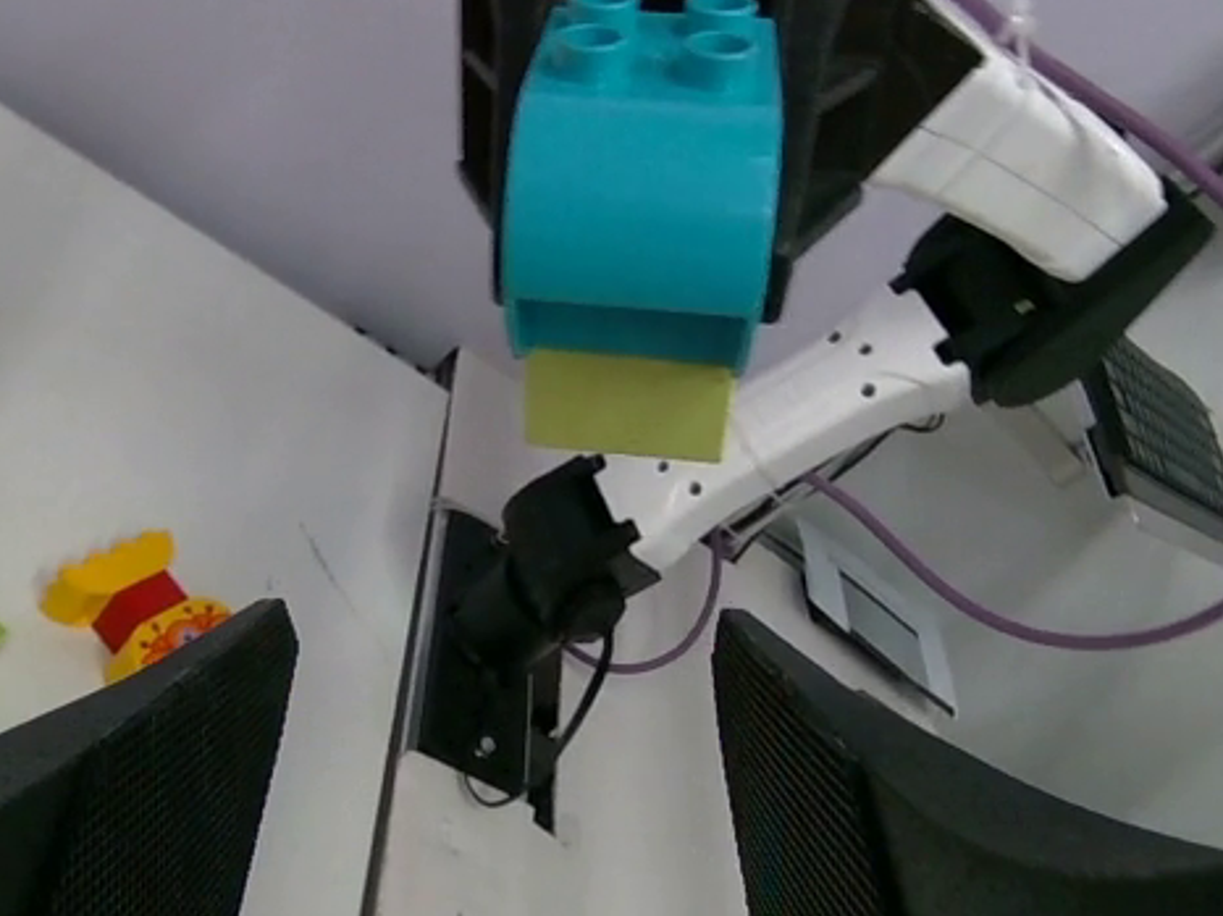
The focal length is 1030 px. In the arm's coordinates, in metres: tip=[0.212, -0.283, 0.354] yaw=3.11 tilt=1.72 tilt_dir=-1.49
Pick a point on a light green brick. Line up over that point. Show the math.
Light green brick: at (625, 405)
Where the gripper would land: below the image
Error right in the image ≈ 0.004 m
Error up in the image ≈ 0.028 m
Image right, in the arm's axes = (cos(yaw), sin(yaw)) = (cos(3.11), sin(3.11)) = (-1.000, 0.032)
Image up, in the arm's axes = (-sin(yaw), cos(yaw)) = (-0.032, -1.000)
Move = error right × image right + error up × image up = 0.004 × (-1.000, 0.032) + 0.028 × (-0.032, -1.000) = (-0.005, -0.028) m
Target = tip + move = (0.212, -0.283) + (-0.005, -0.028) = (0.207, -0.311) m
Distance to move = √((-0.005)² + (-0.028)²) = 0.028 m
Lined up already (within 0.02 m)? 0.028 ≥ 0.02, so no
